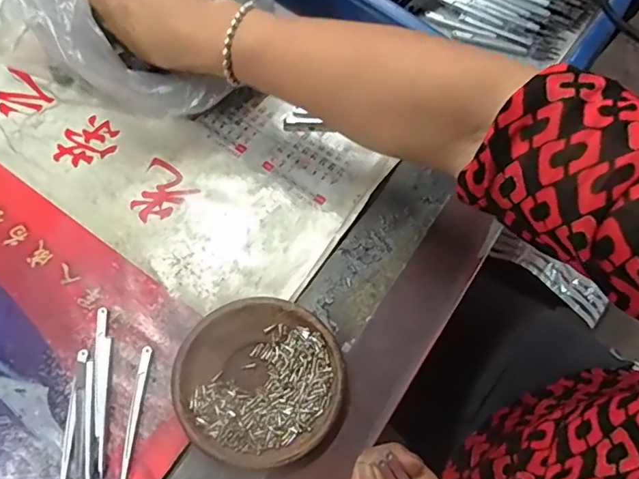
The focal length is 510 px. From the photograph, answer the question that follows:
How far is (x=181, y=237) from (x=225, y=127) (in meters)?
0.105

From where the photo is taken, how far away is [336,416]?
346 mm

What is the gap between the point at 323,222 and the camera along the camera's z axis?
0.409 metres

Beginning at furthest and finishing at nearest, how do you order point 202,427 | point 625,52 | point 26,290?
point 625,52 > point 26,290 > point 202,427

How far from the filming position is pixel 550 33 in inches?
18.29

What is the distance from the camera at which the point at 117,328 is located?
0.375 meters

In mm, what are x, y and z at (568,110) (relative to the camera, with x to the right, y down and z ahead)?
(127, -66, 262)

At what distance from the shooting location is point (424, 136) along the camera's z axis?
12.49 inches

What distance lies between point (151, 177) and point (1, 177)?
0.404 ft

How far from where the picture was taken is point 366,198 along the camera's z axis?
0.414 metres

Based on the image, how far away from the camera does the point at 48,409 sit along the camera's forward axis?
353 mm

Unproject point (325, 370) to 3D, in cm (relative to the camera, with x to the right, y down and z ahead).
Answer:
(0.4, 9.2, 35.6)

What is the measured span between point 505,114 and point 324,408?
221 millimetres

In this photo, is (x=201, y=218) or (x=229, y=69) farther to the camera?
(x=201, y=218)

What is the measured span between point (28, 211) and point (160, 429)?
0.675 ft

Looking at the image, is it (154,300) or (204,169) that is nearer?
(154,300)

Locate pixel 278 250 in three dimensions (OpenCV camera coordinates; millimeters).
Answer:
(-33, 9, 401)

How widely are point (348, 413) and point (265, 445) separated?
0.201 ft

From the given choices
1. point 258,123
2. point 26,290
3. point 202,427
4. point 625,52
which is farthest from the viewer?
point 625,52

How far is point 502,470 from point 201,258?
10.87 inches

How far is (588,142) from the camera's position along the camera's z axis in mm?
252

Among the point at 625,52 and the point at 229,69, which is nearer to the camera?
the point at 229,69

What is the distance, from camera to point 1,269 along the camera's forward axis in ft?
1.265
